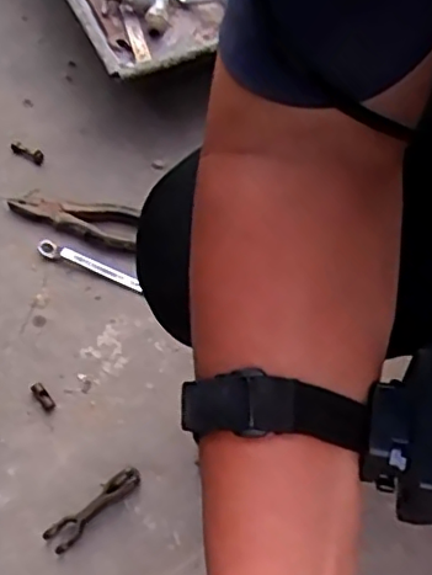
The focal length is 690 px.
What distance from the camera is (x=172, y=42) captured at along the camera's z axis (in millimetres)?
778

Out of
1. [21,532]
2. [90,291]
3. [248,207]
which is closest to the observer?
[248,207]

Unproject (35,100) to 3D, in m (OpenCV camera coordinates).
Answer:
(-0.195, -0.199, 0.751)

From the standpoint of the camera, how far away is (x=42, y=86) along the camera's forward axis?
761 millimetres

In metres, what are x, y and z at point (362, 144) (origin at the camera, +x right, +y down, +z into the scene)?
(0.059, -0.057, 0.298)

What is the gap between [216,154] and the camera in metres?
0.300

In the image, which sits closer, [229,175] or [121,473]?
[229,175]

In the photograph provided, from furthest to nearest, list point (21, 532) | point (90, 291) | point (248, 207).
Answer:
point (90, 291), point (21, 532), point (248, 207)

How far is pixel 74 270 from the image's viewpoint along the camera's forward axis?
0.650 meters

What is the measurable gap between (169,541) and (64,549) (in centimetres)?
8.3

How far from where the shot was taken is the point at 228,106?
0.960 feet

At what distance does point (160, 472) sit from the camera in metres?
0.544

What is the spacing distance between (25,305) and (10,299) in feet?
0.048

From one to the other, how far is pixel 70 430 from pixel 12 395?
0.193 feet

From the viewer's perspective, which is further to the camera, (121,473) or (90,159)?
(90,159)

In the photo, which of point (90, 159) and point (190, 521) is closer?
point (190, 521)

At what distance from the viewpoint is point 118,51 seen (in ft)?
2.517

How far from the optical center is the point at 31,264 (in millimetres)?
652

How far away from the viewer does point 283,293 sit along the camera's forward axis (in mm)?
284

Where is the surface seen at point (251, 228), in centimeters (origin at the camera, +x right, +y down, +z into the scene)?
(1.4, -2.3, 28.6)

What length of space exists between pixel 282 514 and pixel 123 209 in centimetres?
44.8

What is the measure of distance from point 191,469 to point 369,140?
336 mm

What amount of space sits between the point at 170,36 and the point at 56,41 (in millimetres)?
123
